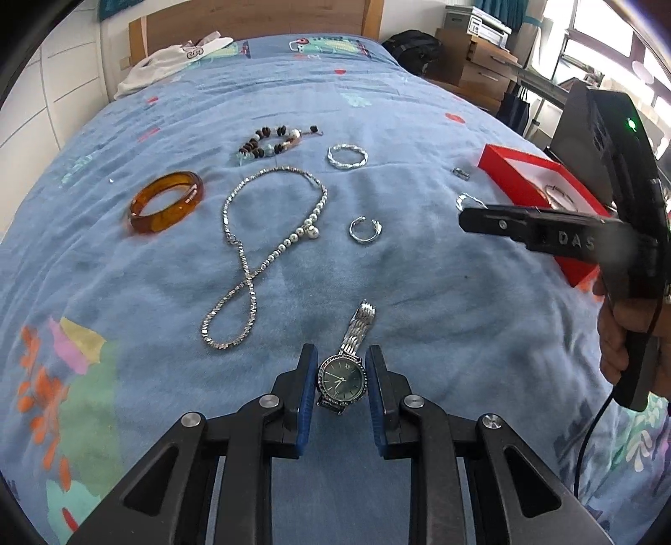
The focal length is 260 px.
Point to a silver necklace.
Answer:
(252,252)

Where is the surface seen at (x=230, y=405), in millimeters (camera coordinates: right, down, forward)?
(-55, 61, 112)

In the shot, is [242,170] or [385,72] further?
[385,72]

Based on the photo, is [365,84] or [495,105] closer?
[365,84]

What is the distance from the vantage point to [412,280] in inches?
6.28

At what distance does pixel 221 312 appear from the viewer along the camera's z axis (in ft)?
0.453

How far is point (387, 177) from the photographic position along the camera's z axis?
8.46 inches

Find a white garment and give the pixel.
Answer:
[168,63]

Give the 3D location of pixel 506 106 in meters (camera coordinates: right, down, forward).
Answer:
(1.072, -1.158, 1.101)

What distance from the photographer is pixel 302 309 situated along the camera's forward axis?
14.5cm

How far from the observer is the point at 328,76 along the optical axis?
48.0 centimetres

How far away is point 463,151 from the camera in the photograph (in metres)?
0.288

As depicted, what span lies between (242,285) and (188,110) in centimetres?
40.4

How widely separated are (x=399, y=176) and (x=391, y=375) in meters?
0.187

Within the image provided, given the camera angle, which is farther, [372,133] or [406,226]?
[372,133]

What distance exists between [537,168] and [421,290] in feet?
1.160

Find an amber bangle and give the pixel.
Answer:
(166, 201)

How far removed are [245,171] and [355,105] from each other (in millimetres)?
260

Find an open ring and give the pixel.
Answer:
[365,229]

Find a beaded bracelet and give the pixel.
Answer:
(273, 141)

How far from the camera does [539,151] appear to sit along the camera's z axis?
41.7 cm

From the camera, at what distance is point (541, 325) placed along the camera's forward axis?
0.148 meters

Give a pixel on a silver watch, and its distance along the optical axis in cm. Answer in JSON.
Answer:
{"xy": [342, 380], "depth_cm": 10.3}
